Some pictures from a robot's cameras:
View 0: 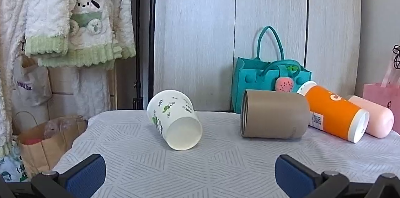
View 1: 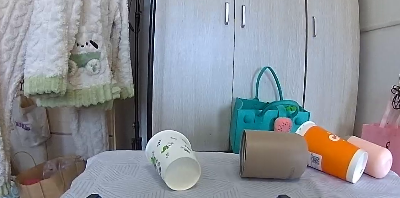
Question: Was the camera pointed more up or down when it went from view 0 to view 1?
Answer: up

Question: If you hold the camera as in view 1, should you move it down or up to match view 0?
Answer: down

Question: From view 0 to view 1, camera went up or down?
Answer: up

